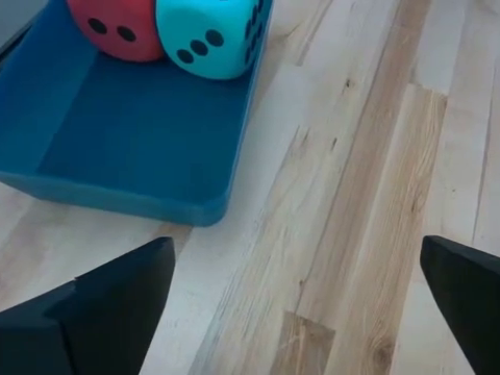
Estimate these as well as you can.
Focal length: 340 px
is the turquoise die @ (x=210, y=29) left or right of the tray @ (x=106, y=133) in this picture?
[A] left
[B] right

B

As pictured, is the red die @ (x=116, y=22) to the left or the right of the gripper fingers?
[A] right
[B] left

B

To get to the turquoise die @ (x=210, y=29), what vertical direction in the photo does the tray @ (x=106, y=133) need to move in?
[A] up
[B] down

A

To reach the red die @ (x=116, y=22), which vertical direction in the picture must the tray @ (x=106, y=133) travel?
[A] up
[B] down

A

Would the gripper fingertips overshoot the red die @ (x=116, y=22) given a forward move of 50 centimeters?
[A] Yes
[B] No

A

